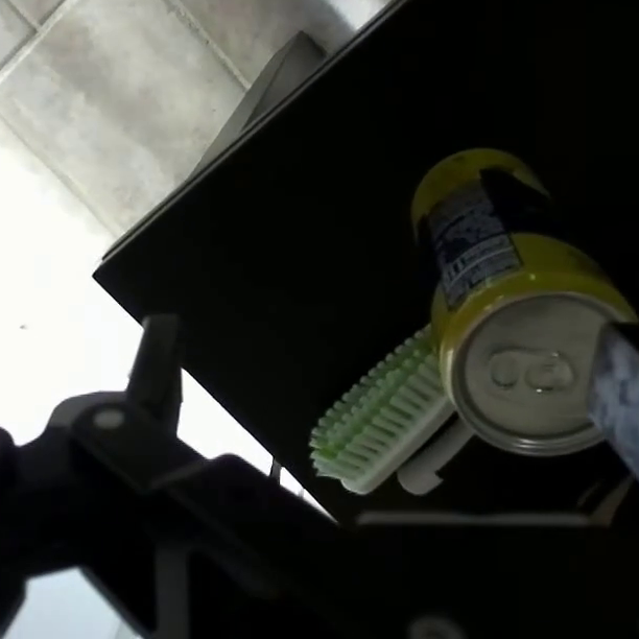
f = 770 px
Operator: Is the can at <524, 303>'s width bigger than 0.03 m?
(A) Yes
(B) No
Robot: (A) Yes
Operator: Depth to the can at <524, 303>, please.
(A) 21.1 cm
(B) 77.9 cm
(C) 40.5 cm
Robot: (A) 21.1 cm
